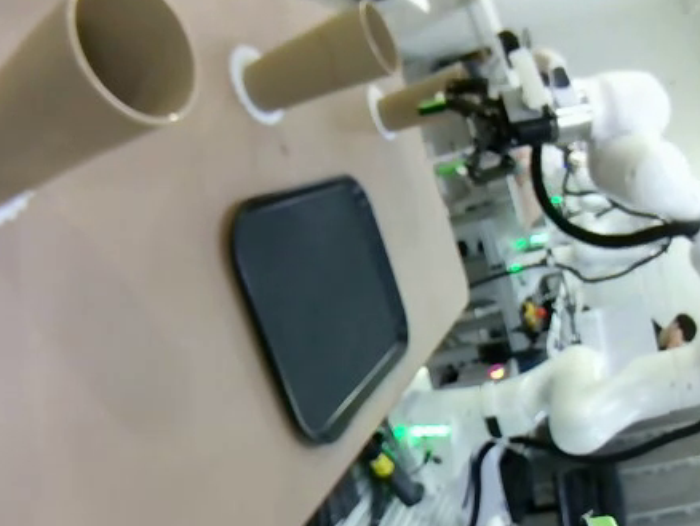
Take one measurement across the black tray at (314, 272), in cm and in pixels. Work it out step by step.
Physical size ≈ 25.6 cm
Opposite edges: (286, 192), (360, 404)
Apparent size = √((360 − 286)² + (404 − 192)²) = 225 px
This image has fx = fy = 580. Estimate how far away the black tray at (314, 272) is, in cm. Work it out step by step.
Depth = focal length × physical size ÷ apparent size = 580 × 25.6 ÷ 225 = 66.0 cm
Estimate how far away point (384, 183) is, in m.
0.898
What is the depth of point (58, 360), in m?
0.336
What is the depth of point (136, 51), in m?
0.268
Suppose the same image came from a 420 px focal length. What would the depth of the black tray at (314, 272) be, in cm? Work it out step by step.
Depth = focal length × physical size ÷ apparent size = 420 × 25.6 ÷ 225 = 47.8 cm
